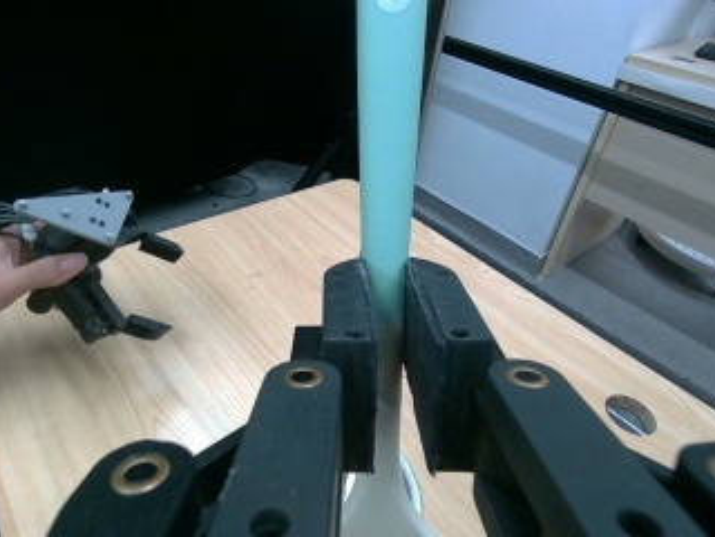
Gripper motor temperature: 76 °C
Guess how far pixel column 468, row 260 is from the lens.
Approximately 0.69m
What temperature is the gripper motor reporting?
The gripper motor is reporting 76 °C.
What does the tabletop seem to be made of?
It seems to be made of light-coloured wood or a wood-effect laminate.
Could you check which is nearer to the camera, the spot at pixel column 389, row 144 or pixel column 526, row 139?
The spot at pixel column 389, row 144
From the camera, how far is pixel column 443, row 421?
Approximately 0.08m
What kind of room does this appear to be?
An office or lab
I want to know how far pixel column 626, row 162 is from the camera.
Approximately 1.39m
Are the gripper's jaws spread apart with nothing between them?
No, they're holding something.
